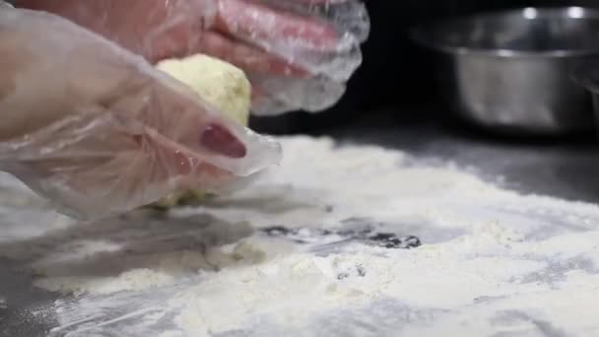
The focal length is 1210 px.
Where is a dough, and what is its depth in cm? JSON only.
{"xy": [215, 94], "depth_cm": 41.1}
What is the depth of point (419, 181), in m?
0.473
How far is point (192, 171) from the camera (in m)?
0.384
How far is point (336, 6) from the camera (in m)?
0.434
